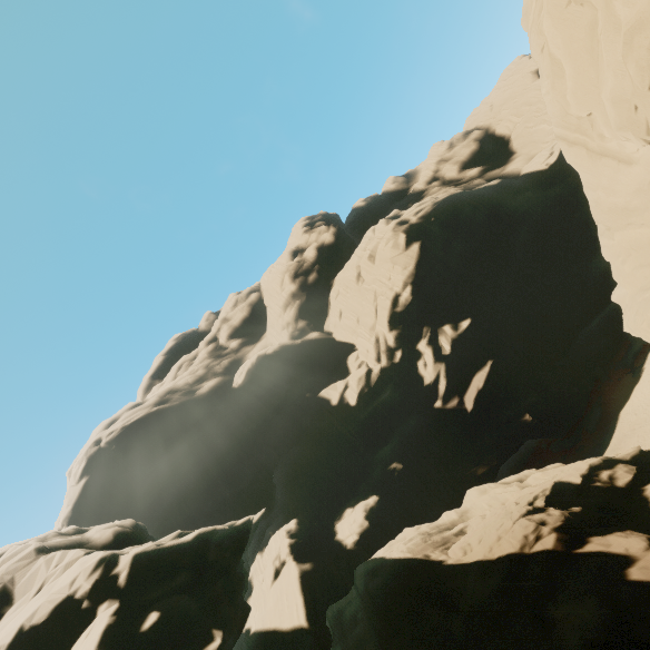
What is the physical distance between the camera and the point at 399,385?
5391 centimetres

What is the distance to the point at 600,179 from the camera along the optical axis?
73.3 ft

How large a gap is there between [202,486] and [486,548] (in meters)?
54.8

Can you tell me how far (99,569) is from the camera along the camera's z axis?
1440 centimetres

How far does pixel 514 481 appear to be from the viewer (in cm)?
2447

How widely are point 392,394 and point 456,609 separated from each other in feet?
131

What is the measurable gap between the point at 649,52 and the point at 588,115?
6438 mm

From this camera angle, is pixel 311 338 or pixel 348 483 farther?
pixel 311 338

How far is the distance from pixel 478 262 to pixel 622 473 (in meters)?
40.4

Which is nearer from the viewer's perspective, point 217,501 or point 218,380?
point 217,501

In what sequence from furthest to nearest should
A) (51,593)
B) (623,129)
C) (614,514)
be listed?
1. (623,129)
2. (614,514)
3. (51,593)

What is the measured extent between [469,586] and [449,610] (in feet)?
5.14

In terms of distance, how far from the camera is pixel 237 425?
64119 millimetres

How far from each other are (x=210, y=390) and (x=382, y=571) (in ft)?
188

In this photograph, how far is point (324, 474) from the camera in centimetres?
4799

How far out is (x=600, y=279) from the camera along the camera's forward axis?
45876mm

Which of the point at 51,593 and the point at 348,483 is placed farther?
the point at 348,483

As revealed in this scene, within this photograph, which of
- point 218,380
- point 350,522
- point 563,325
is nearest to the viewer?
point 350,522

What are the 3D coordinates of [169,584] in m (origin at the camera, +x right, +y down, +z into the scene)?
(-6.14, 10.25, 14.43)

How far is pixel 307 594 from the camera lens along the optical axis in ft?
114

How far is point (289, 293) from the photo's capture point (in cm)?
7492

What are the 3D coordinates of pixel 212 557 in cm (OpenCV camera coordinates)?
(-486, 995, 1565)

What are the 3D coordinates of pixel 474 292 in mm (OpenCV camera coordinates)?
(21387, -4782, 50649)
